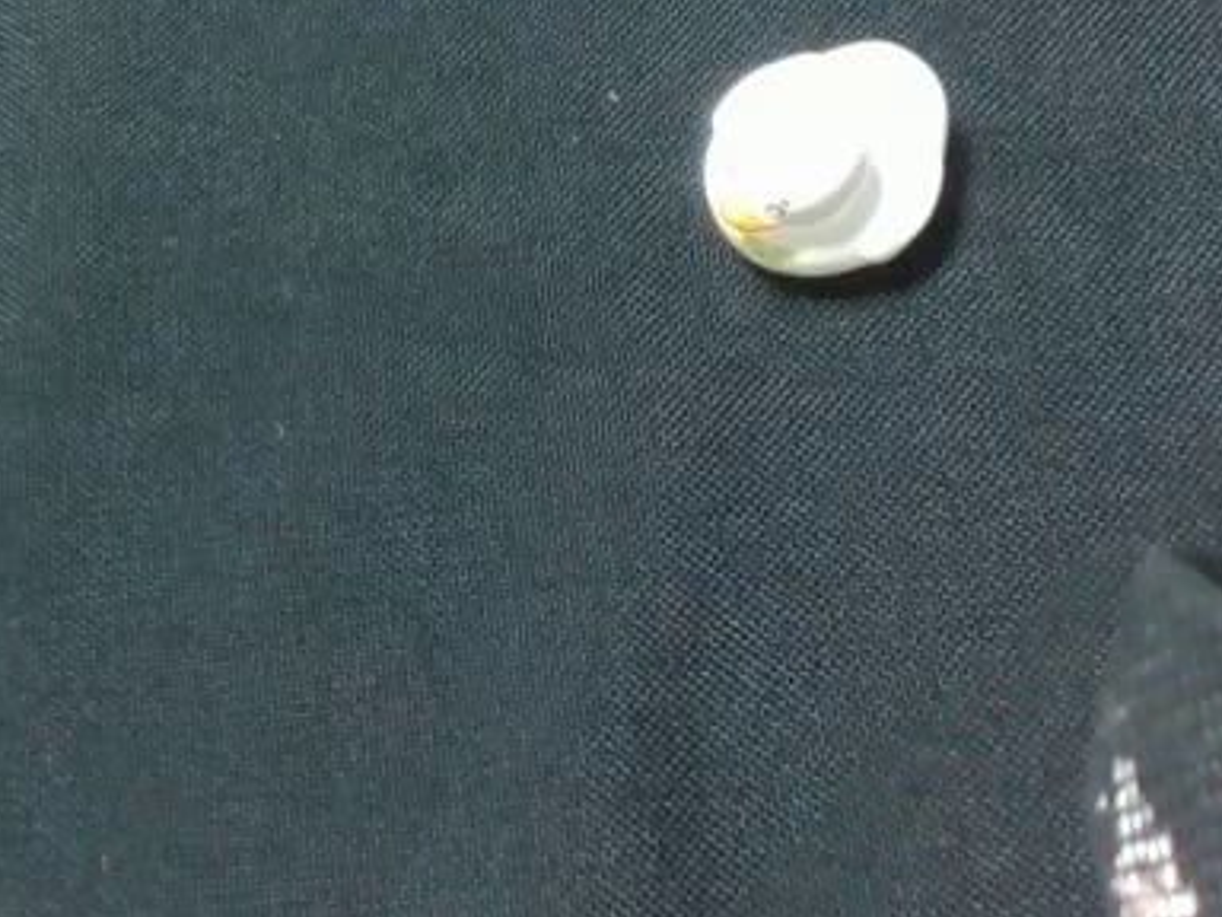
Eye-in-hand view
**How wide must the gripper open to fit around the small white duck (centimetres)?**
5.0 cm.

**Range to the small white duck (centimetres)?**
36.2 cm.

